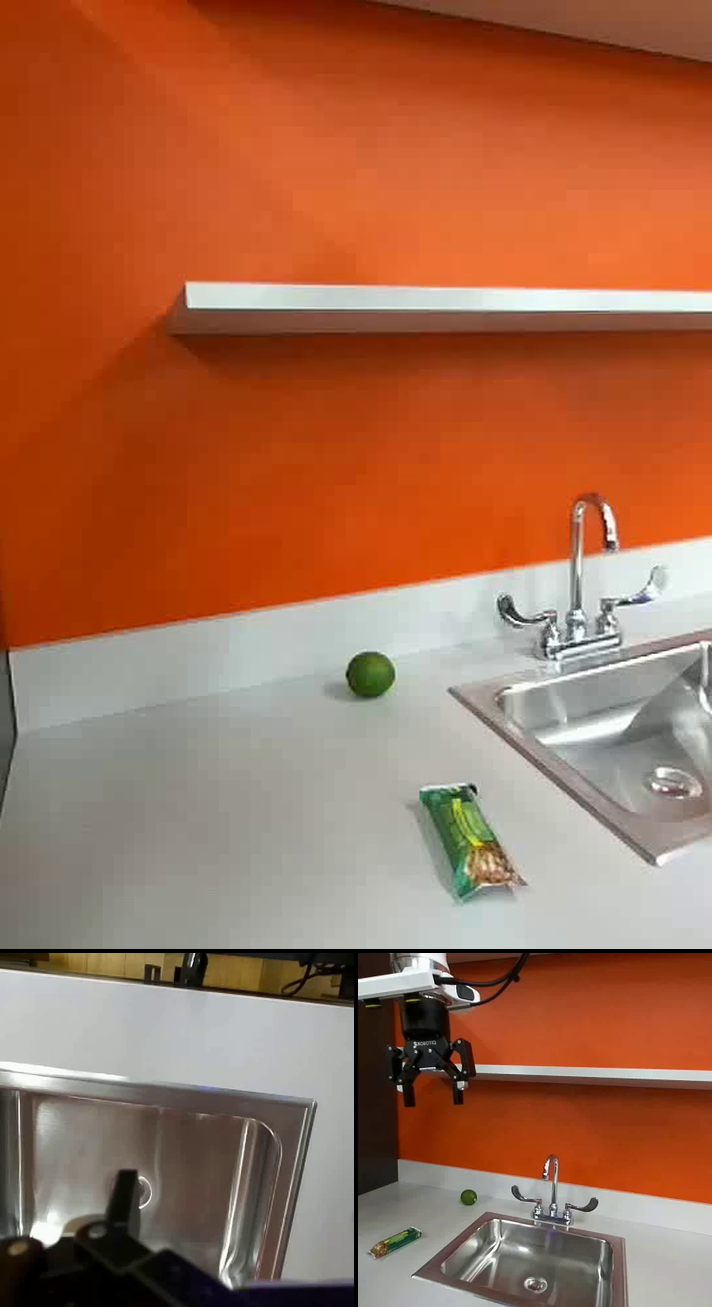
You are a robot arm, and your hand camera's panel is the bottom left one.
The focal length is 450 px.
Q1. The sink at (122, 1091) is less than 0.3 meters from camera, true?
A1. No.

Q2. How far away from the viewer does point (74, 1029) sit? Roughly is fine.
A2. Around 0.56 meters.

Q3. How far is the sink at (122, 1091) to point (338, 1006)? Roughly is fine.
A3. Around 0.28 meters.

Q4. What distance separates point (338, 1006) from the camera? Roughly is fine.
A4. Around 0.52 meters.

